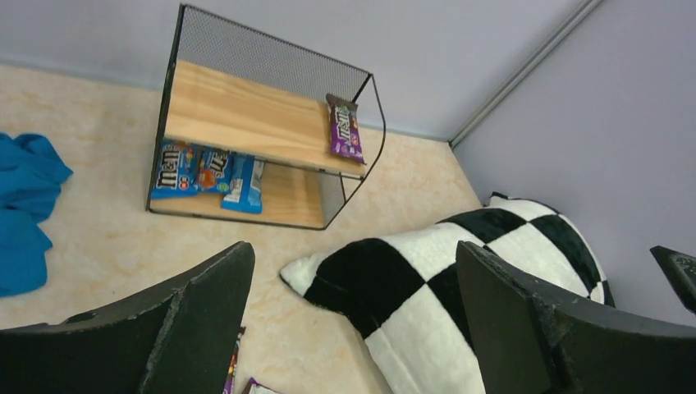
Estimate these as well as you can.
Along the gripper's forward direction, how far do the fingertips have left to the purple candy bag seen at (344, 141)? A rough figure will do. 34 centimeters
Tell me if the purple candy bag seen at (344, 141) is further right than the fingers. no
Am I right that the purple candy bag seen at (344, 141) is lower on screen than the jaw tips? no
